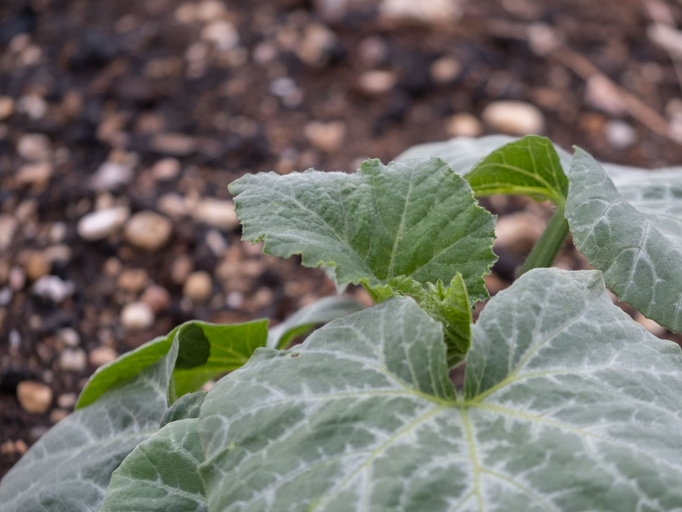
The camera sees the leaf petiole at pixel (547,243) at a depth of 22.0 inches.
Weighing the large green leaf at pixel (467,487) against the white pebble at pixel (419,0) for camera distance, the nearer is the large green leaf.
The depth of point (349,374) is 17.6 inches.
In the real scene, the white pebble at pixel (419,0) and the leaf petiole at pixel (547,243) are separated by 10.8 inches, point to point.
